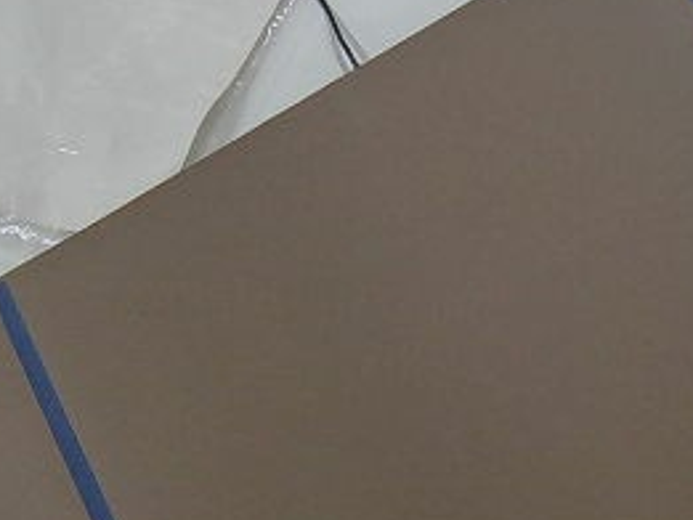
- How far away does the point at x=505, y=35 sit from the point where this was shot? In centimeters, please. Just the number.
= 68
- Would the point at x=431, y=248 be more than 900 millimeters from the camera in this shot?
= No
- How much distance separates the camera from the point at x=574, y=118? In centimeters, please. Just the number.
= 64
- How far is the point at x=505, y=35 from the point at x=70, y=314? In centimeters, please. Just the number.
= 28
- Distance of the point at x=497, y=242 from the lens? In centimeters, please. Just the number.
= 62
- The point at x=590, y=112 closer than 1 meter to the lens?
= Yes
